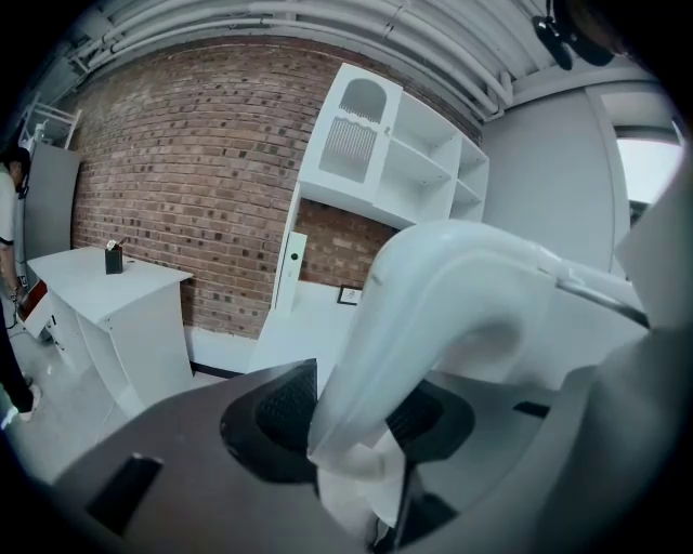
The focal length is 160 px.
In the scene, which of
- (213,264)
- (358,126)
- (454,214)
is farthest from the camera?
(454,214)

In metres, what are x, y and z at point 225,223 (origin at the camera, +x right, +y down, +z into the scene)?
(-0.673, -0.306, 0.765)

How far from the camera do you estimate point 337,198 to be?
661 millimetres

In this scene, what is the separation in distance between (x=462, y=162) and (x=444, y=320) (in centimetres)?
140.1

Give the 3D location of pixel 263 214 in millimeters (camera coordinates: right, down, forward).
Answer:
(-456, -350, 811)

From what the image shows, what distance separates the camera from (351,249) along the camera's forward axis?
0.984 metres

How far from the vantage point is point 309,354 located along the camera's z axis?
1.481 ft

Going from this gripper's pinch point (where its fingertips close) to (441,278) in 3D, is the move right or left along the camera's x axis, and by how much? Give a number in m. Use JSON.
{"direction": "right", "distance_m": 0.023}

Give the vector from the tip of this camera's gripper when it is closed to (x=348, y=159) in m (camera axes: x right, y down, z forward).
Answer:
(-0.003, -0.515, 0.443)

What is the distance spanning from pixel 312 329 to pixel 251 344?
0.680 m

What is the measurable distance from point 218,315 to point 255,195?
76.7 cm

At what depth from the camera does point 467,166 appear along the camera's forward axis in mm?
867

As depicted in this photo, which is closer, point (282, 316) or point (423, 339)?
point (423, 339)

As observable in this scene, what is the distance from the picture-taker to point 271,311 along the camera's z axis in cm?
62.3

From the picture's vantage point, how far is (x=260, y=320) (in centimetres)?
95.2

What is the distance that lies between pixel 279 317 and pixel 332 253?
502mm

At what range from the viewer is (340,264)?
99.3 centimetres

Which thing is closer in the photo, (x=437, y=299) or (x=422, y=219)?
(x=437, y=299)

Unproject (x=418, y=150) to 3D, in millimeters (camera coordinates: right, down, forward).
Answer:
(454, -810, 835)

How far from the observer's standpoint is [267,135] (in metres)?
0.695

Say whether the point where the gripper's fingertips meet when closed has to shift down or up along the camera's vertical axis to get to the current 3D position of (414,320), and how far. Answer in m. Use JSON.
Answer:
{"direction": "up", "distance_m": 0.039}

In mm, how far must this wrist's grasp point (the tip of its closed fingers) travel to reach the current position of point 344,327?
595

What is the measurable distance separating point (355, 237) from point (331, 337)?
0.617 meters

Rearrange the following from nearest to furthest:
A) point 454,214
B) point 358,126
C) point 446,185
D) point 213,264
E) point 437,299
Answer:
point 437,299 < point 358,126 < point 446,185 < point 213,264 < point 454,214

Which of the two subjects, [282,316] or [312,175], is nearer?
[312,175]

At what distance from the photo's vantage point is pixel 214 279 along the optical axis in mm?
820

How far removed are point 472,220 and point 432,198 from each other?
30.6cm
